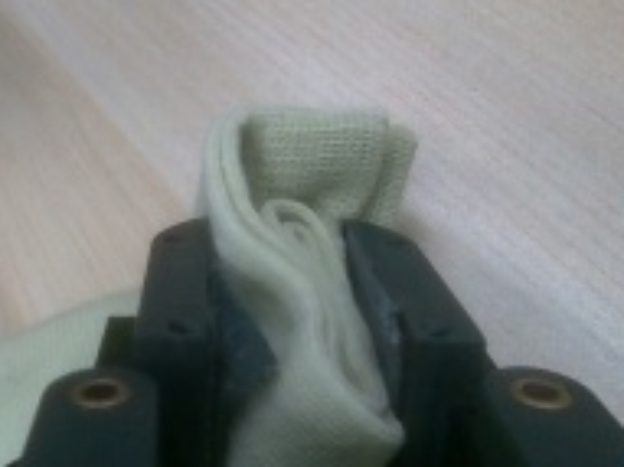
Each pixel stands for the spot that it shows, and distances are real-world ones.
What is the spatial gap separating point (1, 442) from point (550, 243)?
8.8 centimetres

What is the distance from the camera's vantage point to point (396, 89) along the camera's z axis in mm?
133

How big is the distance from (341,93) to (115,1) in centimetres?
6.1

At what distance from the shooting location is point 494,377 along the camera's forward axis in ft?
0.241

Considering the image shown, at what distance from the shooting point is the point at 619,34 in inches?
5.04

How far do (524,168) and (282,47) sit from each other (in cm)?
5.2

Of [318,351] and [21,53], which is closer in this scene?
[318,351]

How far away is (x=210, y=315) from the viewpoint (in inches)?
2.99

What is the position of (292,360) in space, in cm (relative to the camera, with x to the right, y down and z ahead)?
(-0.2, 1.4, 7.6)

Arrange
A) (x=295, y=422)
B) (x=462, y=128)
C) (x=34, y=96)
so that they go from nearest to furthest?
(x=295, y=422) → (x=462, y=128) → (x=34, y=96)

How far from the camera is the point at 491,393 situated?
0.070 metres

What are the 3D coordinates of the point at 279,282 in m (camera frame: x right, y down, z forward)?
(-0.004, 0.006, 0.084)

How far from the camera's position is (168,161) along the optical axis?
0.451 feet

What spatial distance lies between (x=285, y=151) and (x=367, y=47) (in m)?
0.051

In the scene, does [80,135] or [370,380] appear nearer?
[370,380]

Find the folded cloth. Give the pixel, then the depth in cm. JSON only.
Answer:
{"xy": [305, 315], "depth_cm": 8.0}

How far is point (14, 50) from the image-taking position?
0.522 feet

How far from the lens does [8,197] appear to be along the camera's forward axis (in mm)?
142
